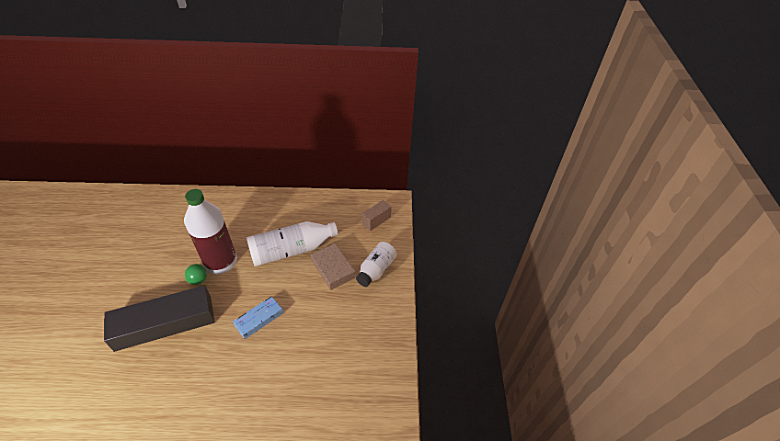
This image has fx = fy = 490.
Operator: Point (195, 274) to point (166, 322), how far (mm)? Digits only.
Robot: 112
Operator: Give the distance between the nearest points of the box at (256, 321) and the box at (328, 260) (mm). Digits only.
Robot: 103
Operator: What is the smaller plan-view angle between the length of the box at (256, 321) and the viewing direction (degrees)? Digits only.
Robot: 46
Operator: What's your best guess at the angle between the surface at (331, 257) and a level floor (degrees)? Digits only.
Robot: 0
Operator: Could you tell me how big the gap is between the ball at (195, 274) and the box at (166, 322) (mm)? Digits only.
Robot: 28
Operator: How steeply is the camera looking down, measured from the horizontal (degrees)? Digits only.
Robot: 50
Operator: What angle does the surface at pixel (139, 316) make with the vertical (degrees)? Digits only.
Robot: 90
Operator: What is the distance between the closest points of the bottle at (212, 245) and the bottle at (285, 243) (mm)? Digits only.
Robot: 30
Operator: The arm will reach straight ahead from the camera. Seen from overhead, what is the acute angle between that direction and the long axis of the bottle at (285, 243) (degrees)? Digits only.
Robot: 67
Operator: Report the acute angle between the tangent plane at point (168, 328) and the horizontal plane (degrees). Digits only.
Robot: 89
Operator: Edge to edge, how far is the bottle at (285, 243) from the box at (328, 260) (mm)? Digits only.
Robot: 10
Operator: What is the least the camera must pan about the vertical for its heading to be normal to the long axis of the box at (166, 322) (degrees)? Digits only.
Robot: 20
